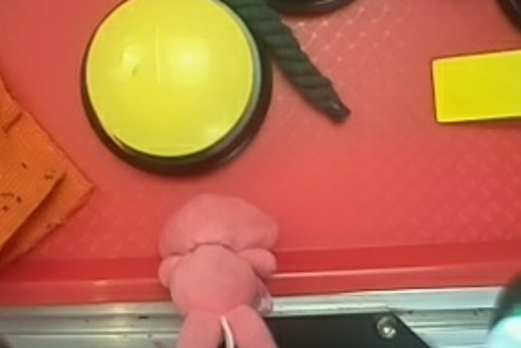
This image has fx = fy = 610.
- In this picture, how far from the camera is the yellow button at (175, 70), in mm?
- Approximately 257 mm.
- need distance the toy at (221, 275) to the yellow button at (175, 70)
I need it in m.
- Around 0.087 m, point to point.
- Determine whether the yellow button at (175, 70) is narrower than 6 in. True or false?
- true
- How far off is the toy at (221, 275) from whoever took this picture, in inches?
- Looks like 9.5 in.
